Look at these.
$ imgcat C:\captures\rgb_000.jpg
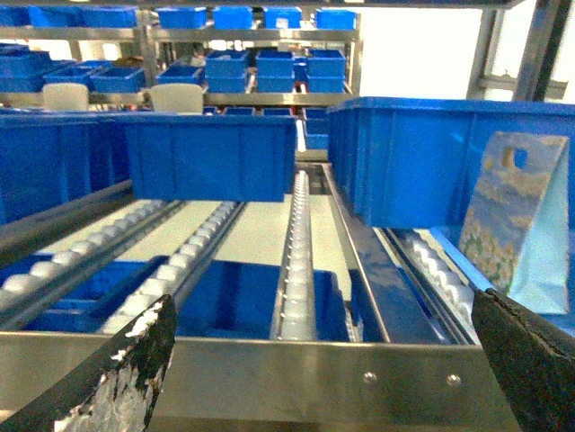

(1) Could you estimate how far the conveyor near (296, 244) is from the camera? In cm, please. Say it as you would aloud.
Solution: fifty-one centimetres
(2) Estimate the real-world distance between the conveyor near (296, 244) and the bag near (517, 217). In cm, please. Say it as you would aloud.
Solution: twenty-eight centimetres
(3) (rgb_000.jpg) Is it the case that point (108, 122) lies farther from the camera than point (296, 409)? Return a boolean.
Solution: true
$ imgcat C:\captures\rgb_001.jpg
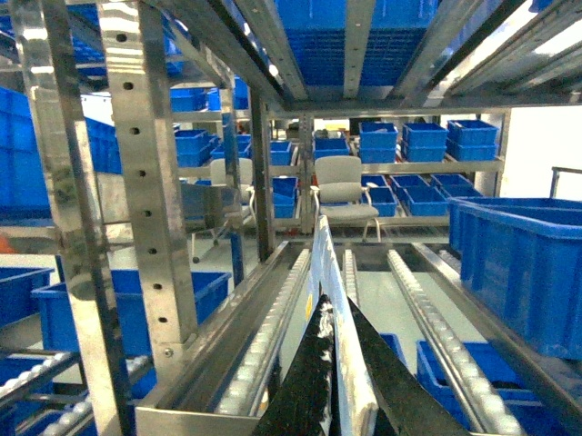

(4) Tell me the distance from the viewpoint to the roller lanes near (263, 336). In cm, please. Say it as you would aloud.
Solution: sixty-two centimetres
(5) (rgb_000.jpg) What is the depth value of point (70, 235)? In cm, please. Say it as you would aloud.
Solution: fifty-eight centimetres
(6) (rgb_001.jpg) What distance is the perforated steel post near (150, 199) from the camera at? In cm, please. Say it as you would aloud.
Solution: forty-five centimetres
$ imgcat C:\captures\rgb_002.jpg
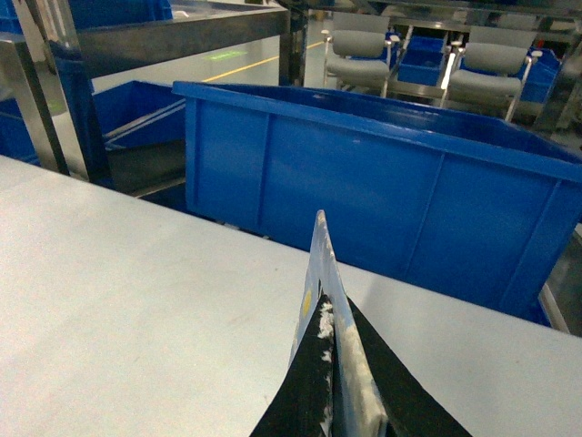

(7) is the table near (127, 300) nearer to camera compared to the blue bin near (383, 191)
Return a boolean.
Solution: true
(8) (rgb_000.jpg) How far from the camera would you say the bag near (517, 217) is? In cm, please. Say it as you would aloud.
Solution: thirty-two centimetres
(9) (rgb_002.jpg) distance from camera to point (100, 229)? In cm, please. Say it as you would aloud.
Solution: thirty-nine centimetres
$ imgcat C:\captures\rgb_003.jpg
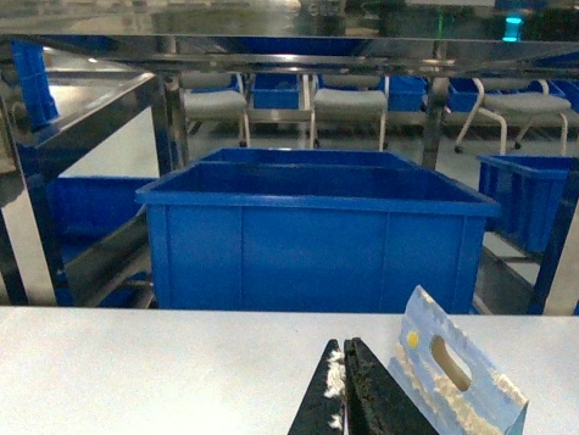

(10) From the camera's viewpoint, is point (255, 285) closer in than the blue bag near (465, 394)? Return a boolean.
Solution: false
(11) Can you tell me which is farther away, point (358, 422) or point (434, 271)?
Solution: point (434, 271)
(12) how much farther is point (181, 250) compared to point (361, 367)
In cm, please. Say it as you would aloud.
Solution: fifty-seven centimetres
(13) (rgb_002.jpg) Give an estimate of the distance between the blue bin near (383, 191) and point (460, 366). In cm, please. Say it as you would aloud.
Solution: nineteen centimetres
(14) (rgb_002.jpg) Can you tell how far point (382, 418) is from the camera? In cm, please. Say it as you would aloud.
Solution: six centimetres
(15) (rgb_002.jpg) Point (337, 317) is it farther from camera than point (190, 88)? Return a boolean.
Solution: false
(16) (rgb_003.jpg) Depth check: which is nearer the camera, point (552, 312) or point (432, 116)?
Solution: point (552, 312)
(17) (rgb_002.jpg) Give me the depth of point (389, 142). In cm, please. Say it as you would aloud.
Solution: thirty-seven centimetres
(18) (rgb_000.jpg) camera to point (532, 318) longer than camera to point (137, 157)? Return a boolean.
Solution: false
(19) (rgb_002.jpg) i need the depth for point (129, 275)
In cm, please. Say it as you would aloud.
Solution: thirty-four centimetres
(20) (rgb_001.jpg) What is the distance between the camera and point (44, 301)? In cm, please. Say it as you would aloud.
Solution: ninety-seven centimetres
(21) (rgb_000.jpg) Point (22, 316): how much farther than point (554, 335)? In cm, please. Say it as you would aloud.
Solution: twenty-nine centimetres
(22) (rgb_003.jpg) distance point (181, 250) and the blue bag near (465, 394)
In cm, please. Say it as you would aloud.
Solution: forty-four centimetres
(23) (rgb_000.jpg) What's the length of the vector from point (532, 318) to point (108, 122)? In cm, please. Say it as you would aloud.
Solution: seventy-nine centimetres
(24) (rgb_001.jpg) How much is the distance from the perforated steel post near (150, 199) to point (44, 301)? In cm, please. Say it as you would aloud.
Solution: seventy-six centimetres
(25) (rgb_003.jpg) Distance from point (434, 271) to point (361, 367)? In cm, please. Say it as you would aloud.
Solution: sixty centimetres
